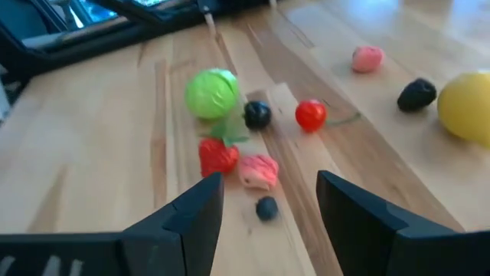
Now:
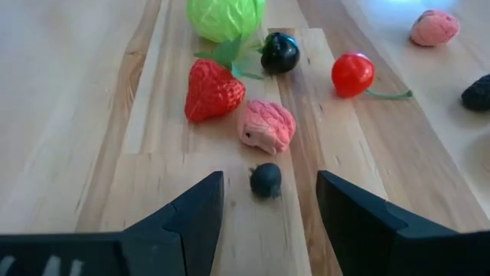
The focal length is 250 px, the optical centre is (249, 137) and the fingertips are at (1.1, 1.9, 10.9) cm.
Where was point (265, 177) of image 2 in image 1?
[265, 206]
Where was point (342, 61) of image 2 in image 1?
[301, 109]
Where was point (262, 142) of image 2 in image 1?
[258, 183]
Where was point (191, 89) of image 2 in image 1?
[202, 161]
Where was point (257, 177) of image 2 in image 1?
[260, 208]
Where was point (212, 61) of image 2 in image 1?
[210, 139]
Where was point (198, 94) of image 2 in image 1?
[208, 163]
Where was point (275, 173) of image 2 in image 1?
[271, 202]
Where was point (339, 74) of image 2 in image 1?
[301, 118]
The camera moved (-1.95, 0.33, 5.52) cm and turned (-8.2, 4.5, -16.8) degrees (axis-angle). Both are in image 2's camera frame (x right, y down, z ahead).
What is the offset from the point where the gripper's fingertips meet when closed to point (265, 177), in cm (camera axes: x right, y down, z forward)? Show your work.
In image 1: (265, 206)
Lens distortion: small
With the camera's turn undone = (265, 206) rotated by (8.2, -4.5, 16.8) degrees = (230, 168)
Shift in x = 230 - 265 = -35 px
Pixels from centre = 230 - 249 = -19 px
Depth = (focal length * move right - pixels from centre * move ahead) / shift = (250 * (-1.95) - (-19) * 5.52) / (-35) = (-487.5 - (-104.88)) / (-35) = -382.62 / (-35) = 10.9 cm
Right of the camera = (x - centre x) * depth / focal length = (265 - 249) * 10.9 / 250 = 0.7 cm
Down from the camera = (y - centre y) * depth / focal length = (177 - 137) * 10.9 / 250 = 1.7 cm
Offset = (right, down, depth) - fingertips = (0.7, 1.7, 10.9) - (1.1, 1.9, 10.9) = (-0.4, -0.2, 0.0) cm
If I closed now, would that point be between the fingertips? yes
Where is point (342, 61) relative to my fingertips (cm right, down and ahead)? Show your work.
In image 1: (301, 109)
Lens distortion: small
With the camera's turn undone = (301, 109) rotated by (8.2, -4.5, 16.8) degrees = (293, 87)
Shift in x = 293 - 342 = -49 px
Pixels from centre = 293 - 249 = 44 px
Depth = (focal length * move right - pixels from centre * move ahead) / shift = (250 * (-1.95) - 44 * 5.52) / (-49) = (-487.5 - 242.88) / (-49) = -730.38 / (-49) = 14.9 cm
Right of the camera = (x - centre x) * depth / focal length = (342 - 249) * 14.9 / 250 = 5.5 cm
Down from the camera = (y - centre y) * depth / focal length = (61 - 137) * 14.9 / 250 = -4.5 cm
Offset = (right, down, depth) - fingertips = (5.5, -4.5, 14.9) - (1.1, 1.9, 10.9) = (4.4, -6.4, 4.0) cm
If I closed now, would that point be between the fingertips? no
